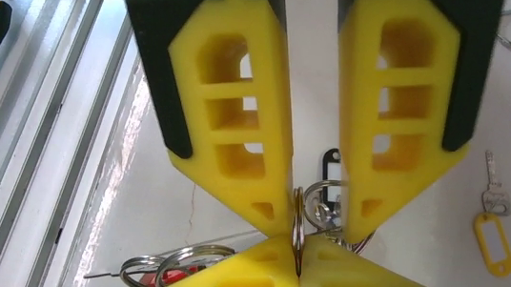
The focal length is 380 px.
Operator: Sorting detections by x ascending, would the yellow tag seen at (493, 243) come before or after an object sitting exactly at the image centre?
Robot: after
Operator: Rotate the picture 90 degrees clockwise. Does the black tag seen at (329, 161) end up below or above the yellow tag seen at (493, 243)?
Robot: above
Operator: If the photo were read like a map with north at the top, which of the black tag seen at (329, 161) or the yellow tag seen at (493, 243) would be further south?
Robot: the yellow tag
